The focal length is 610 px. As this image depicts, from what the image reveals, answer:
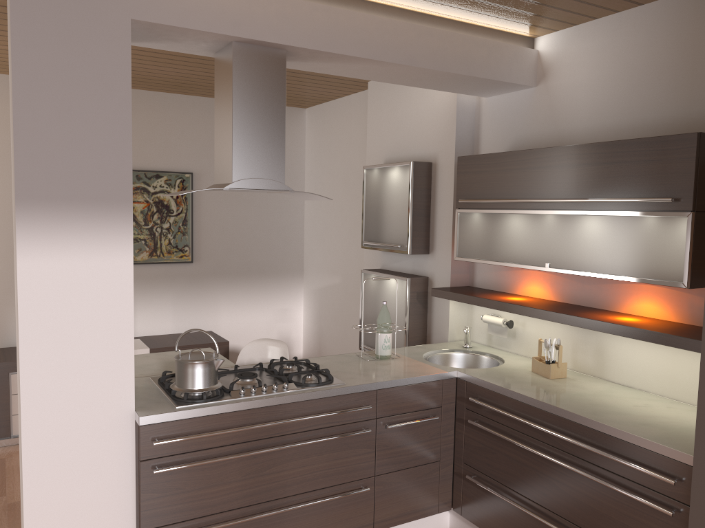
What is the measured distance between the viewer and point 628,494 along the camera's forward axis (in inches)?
89.8

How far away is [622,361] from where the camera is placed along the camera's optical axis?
2.96 m

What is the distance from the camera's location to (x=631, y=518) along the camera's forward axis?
2.31 meters

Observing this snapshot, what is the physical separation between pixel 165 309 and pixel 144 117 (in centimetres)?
166

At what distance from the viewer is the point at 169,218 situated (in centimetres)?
532

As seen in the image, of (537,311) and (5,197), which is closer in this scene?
(537,311)

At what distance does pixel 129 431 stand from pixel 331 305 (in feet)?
10.5

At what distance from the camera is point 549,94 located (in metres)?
3.31

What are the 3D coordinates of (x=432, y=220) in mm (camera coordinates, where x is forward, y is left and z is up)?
(3987, -519, 286)

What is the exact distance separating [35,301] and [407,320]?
2.33 meters

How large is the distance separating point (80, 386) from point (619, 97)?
2717 mm

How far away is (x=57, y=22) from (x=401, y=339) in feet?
8.83

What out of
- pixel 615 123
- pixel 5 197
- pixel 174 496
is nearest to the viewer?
pixel 174 496

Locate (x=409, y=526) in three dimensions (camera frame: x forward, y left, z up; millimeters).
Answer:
(3200, -298, -1377)

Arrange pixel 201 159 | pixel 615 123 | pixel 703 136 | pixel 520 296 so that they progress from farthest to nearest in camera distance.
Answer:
1. pixel 201 159
2. pixel 520 296
3. pixel 615 123
4. pixel 703 136

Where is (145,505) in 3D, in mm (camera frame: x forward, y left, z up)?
(2418, 819, -958)

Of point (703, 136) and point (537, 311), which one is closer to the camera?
point (703, 136)

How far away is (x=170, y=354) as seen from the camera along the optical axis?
4010 mm

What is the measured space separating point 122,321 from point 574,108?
2.43 meters

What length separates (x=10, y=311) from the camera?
188 inches

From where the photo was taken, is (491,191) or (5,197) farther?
(5,197)

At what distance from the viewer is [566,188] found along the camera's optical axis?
284 centimetres

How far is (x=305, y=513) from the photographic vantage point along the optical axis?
279 centimetres
